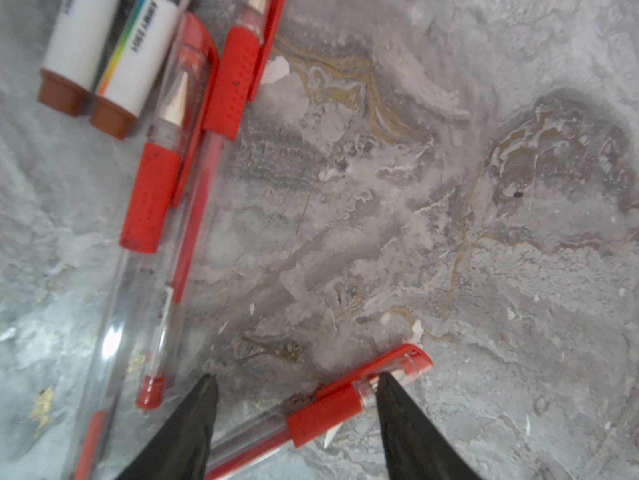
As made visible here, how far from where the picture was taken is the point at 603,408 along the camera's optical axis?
189mm

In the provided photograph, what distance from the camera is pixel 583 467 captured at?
0.615 feet

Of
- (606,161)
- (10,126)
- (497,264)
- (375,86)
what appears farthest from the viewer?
(606,161)

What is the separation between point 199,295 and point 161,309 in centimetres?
1.3

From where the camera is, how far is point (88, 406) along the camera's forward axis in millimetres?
82

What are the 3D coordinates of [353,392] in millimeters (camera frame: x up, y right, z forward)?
(-57, 13, 110)

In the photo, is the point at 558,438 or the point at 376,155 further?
the point at 558,438

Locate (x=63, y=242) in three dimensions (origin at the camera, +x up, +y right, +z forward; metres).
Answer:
(-0.001, -0.078, 0.075)

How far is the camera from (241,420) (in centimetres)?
10.0

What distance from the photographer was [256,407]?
0.102 metres

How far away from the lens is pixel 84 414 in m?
0.081

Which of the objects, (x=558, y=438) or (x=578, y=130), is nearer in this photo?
(x=578, y=130)

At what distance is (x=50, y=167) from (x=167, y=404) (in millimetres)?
80

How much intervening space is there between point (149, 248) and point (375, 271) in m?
0.085

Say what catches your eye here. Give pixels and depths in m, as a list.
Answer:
- marble table (470, 208): 0.132 m
- capped red pen (325, 409): 0.107 m

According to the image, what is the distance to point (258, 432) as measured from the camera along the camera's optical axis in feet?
0.340

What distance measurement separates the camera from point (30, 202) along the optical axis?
0.233 ft

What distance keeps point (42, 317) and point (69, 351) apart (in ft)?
0.041
